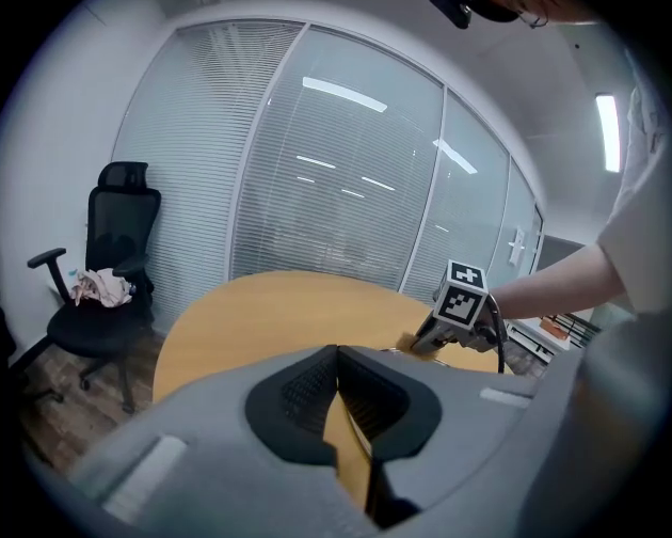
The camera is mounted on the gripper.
Question: Now determine: the surface at (348, 132) or the surface at (408, 352), which is farther from the camera?
Answer: The surface at (348, 132).

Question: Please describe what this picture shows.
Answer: The picture shows a wrist-level view of a gripper over a round wooden table in an office, with a person's arm at the right, a cube bearing black-and-white markers, a black office chair, and glass partitions with blinds.

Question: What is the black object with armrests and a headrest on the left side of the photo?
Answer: An office chair

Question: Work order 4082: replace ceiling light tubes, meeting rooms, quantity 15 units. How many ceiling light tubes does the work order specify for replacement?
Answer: The work order specifies 15 units.

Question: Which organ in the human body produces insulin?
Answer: Insulin is produced by the pancreas.

Question: Along the viewing direction, how far away is the surface at (445, 167)?
Answer: 86.9cm.

Question: How far is the table at (273, 307) from me, looking through this camera?
Answer: 42.6cm.

